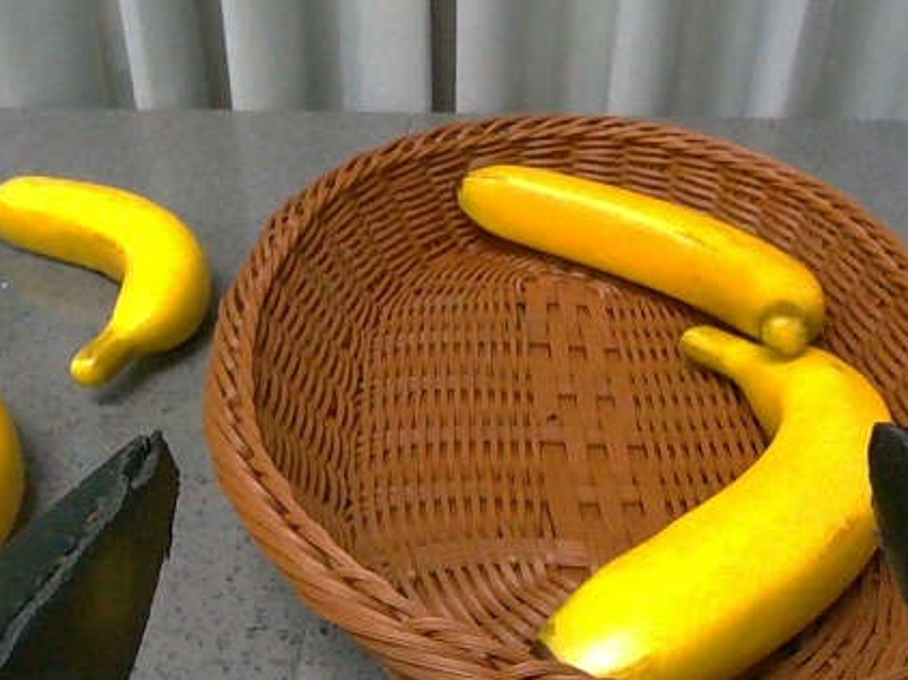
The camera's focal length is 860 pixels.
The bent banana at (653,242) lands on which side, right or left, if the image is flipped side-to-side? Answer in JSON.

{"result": "left"}

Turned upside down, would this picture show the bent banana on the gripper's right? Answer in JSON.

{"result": "no"}

